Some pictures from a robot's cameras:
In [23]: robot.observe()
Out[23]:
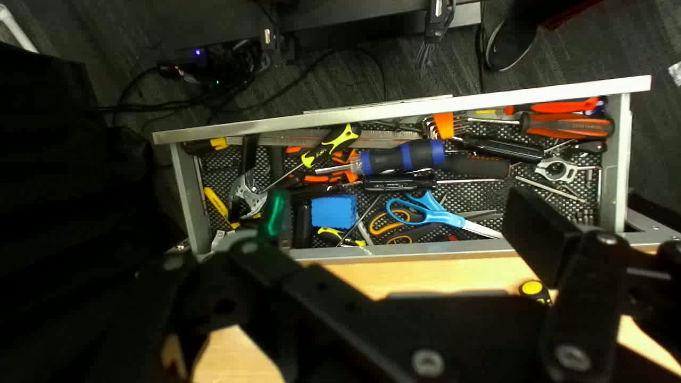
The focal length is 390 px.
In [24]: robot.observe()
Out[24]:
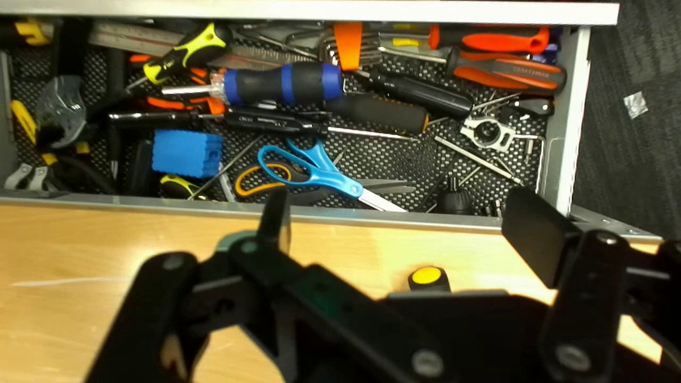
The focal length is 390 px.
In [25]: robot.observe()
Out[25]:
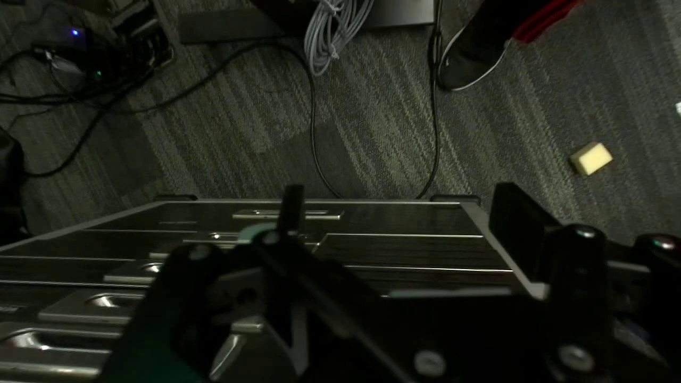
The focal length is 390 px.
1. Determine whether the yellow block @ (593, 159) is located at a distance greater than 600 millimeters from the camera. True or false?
True
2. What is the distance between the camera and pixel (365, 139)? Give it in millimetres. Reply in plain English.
The range from the camera to pixel (365, 139) is 1002 millimeters.
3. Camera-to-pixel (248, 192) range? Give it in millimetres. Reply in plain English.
Along the camera's viewing axis, pixel (248, 192) is 1077 millimeters out.
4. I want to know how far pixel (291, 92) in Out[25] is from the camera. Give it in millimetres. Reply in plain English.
The distance from the camera to pixel (291, 92) in Out[25] comes out to 1016 millimeters.
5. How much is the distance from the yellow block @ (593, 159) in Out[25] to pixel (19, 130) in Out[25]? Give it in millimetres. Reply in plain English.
Between the yellow block @ (593, 159) in Out[25] and pixel (19, 130) in Out[25], the distance is 1583 millimeters.
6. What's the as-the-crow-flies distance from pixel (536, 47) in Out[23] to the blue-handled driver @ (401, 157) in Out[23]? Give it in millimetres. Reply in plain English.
As the crow flies, pixel (536, 47) in Out[23] to the blue-handled driver @ (401, 157) in Out[23] is 927 millimeters.
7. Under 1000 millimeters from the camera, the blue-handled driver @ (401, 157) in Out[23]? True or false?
True
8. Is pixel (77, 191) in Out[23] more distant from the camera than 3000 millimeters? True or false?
False
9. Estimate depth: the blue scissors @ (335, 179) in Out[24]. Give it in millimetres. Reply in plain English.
The camera sees the blue scissors @ (335, 179) in Out[24] at a depth of 409 millimeters.
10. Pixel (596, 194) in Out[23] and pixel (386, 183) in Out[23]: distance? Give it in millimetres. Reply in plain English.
A straight line from pixel (596, 194) in Out[23] to pixel (386, 183) in Out[23] would be 294 millimeters long.
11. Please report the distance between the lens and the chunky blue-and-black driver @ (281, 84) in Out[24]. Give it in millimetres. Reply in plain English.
Measured from the camera, the chunky blue-and-black driver @ (281, 84) in Out[24] is 371 millimeters away.
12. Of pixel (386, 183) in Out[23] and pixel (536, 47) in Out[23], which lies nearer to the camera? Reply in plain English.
Of pixel (386, 183) in Out[23] and pixel (536, 47) in Out[23], nearest the camera position is pixel (386, 183) in Out[23].
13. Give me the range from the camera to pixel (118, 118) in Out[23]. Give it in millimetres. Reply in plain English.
The camera is separated from pixel (118, 118) in Out[23] by 1519 millimeters.
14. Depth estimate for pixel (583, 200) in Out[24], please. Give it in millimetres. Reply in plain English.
From the lens, pixel (583, 200) in Out[24] is about 1148 millimeters away.
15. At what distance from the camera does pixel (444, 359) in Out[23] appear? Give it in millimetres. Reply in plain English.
Pixel (444, 359) in Out[23] is at a depth of 70 millimeters.
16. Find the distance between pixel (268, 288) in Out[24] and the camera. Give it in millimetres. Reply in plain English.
Pixel (268, 288) in Out[24] appears at a camera distance of 97 millimeters.
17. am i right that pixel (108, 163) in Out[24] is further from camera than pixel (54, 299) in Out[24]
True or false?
True
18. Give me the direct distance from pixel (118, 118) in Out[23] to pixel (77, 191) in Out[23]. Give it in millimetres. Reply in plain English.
A straight line from pixel (118, 118) in Out[23] to pixel (77, 191) in Out[23] would be 357 millimeters long.
